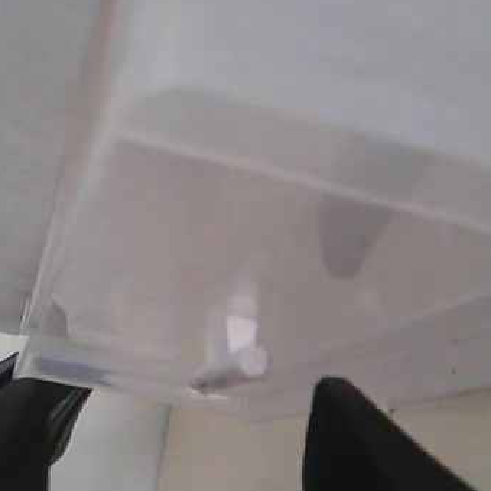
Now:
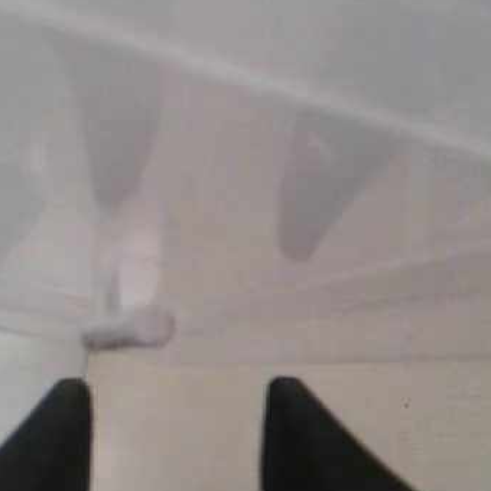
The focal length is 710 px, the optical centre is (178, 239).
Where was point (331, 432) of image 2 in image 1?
on the gripper
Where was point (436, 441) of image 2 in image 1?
out of view
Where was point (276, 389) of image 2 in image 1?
on the gripper
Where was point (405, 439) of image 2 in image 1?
out of view
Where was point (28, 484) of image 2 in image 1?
on the gripper
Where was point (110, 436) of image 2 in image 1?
out of view
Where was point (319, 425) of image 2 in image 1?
on the gripper
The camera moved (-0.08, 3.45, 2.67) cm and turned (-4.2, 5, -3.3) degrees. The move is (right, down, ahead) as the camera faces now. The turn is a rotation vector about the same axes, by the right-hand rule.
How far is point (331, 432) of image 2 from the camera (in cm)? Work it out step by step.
In image 1: it moves with the camera, so can't triangulate
Depth ≈ 9.7 cm
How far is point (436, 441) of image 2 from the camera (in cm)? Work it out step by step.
In image 1: out of view, so can't triangulate
Depth ≈ 28.5 cm
